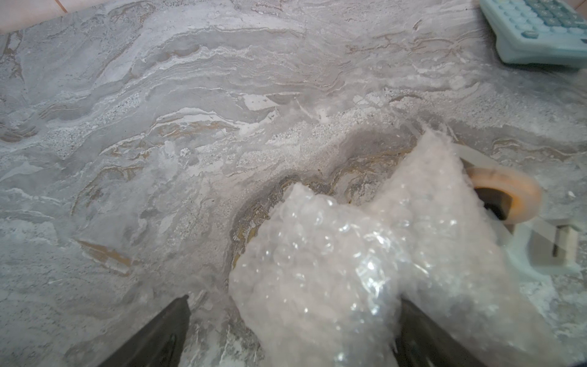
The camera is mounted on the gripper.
What's nearer the camera in this picture, pixel (324,141) or pixel (196,251)?
Pixel (196,251), I think.
What's the distance from my viewpoint to pixel (149,245)?
Depth: 166 mm.
Taking depth into account, what's the distance between pixel (70,204) and pixel (145,153)?
Just about 70 mm.
From where the camera is, is pixel (145,153) the more distant one compared to pixel (223,312)? Answer yes or no.
yes
camera to pixel (70,204) distance pls
I'd say 173 mm.
Tell me how far into the scene pixel (335,89) sits, measured from the camera.
223 mm, roughly.
I'd like to know the distance between pixel (223,312) and pixel (324,141).
That's roughly 162 mm.
